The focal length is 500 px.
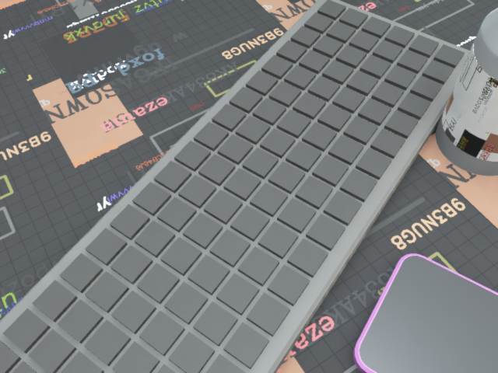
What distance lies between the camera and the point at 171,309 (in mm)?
254

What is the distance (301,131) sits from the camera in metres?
0.317

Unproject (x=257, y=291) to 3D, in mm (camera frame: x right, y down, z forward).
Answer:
(4, 54, 258)

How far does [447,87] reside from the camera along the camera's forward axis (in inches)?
13.35

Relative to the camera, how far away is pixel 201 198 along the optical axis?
0.955 ft

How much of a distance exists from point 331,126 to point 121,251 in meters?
0.150

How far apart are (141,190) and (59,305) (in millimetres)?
79

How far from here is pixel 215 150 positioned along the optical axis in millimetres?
314

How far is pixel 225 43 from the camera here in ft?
1.284

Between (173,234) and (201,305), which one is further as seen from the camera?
(173,234)

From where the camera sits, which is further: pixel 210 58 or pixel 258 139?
pixel 210 58

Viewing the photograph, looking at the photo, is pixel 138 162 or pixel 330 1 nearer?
pixel 138 162

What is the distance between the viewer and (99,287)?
0.262 metres

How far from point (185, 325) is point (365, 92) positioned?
7.53 inches

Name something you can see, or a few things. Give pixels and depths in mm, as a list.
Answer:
- keyboard (245,210): 286 mm

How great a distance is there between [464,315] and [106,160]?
23.2cm

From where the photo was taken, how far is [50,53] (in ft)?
1.280

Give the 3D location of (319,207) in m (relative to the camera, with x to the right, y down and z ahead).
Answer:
(0.040, 0.012, 0.287)
